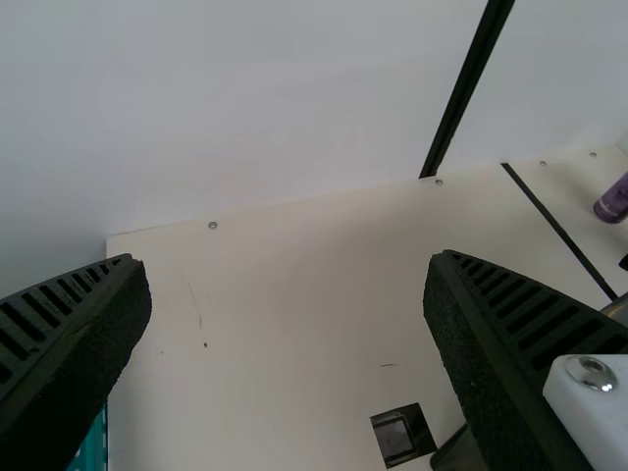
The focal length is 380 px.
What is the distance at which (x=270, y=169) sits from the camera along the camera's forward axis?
0.611 meters

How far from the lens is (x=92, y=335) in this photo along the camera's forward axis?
0.083 metres

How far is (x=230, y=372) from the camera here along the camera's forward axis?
504 mm

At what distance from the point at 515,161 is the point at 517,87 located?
0.215m

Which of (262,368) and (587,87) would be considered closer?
(262,368)

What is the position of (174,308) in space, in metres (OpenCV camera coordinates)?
(-0.201, 0.114, 0.549)

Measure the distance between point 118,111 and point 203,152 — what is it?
12.1 cm

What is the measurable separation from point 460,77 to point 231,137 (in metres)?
0.358

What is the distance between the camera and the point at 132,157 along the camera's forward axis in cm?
51.9

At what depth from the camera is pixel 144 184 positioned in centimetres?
55.9

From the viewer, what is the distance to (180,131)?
0.511m

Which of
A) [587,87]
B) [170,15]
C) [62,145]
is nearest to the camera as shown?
[170,15]

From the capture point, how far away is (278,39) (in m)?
0.451

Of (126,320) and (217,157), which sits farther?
(217,157)

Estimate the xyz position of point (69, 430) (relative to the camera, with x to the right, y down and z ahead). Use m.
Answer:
(-0.049, 0.040, 0.076)

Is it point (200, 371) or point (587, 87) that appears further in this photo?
point (587, 87)

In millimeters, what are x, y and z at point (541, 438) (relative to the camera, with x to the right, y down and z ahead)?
(36, 33, 60)

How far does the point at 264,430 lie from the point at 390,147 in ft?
1.545

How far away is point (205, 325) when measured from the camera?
539 millimetres

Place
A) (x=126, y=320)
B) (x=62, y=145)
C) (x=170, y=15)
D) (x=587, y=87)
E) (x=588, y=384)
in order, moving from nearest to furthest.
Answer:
(x=588, y=384), (x=126, y=320), (x=170, y=15), (x=62, y=145), (x=587, y=87)

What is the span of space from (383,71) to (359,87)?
3.9 cm

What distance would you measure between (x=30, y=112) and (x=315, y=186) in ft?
1.348

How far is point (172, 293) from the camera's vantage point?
56.2 centimetres
